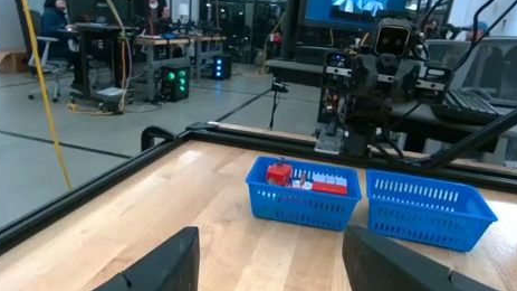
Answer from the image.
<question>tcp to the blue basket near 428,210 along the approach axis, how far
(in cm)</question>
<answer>roughly 29.4 cm</answer>
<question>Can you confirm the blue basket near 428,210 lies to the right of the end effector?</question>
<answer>yes</answer>
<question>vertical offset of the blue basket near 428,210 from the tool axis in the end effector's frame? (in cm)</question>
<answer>down: 13.1 cm</answer>
